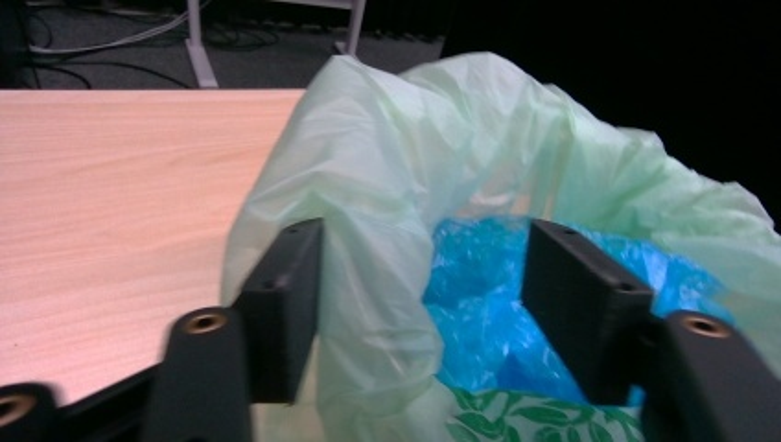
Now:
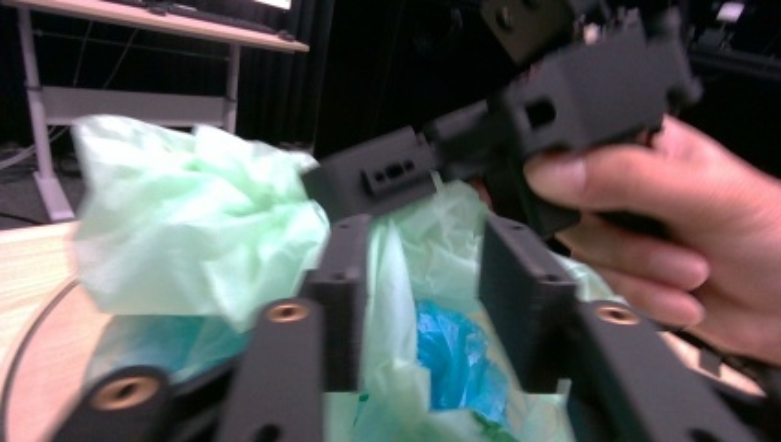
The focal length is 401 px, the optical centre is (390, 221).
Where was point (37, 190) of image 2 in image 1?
[188, 57]
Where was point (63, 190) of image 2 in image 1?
[208, 59]
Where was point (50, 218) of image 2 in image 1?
[199, 84]
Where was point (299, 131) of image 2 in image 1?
[425, 26]
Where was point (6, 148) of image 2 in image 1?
[164, 13]
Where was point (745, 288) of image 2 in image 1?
out of view
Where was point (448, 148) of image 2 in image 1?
moved
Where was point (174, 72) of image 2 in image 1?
out of view
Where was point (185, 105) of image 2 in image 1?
out of view
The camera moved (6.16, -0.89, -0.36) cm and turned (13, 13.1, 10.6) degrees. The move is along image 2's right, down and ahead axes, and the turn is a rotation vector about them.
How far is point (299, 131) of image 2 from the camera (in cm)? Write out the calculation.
Match in image 1: (425, 26)
Lens distortion: small
Corrected for the turn = (425, 26) rotated by (-13, -13.1, -10.6) degrees = (308, 132)
Parallax in x = 308 - 299 = 9 px, too small to triangulate
Depth ~ 268.9 cm
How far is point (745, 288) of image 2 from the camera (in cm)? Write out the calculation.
Match in image 1: out of view, so can't triangulate
Depth ~ 13.0 cm
